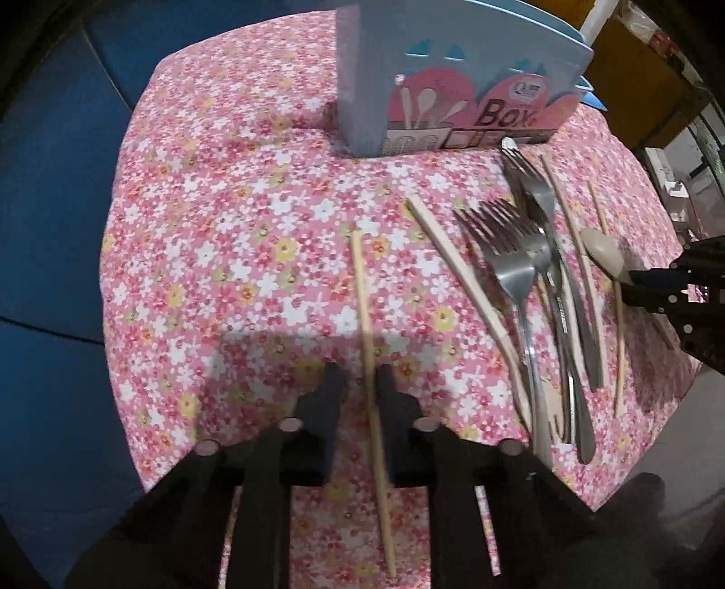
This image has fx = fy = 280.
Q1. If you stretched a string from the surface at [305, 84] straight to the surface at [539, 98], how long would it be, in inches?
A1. 7.0 inches

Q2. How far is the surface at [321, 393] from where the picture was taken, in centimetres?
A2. 9.3 centimetres

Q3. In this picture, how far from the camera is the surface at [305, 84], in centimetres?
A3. 17.3 centimetres

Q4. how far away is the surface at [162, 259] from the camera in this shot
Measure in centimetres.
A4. 13.5 centimetres

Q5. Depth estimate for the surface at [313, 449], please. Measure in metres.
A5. 0.070 metres

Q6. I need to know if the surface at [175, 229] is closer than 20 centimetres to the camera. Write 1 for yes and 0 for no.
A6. 1

